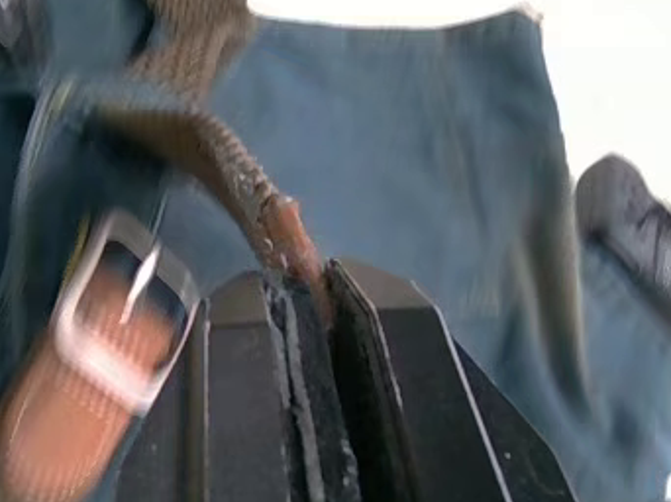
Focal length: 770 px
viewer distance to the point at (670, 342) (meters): 0.498
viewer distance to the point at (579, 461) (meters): 0.328
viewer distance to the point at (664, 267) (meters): 0.521
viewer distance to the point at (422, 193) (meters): 0.379
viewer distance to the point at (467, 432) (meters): 0.065
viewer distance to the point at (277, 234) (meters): 0.105
